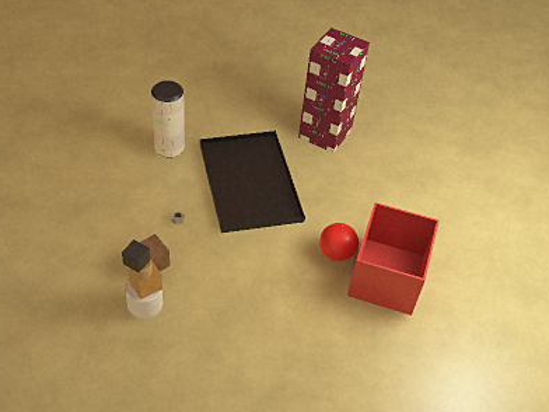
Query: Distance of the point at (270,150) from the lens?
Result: around 1.33 m
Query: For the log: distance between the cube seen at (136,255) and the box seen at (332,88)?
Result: around 0.46 m
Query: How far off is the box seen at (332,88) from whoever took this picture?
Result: around 1.25 m
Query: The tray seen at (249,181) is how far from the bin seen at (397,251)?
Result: around 0.27 m
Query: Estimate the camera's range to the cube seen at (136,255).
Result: around 1.00 m
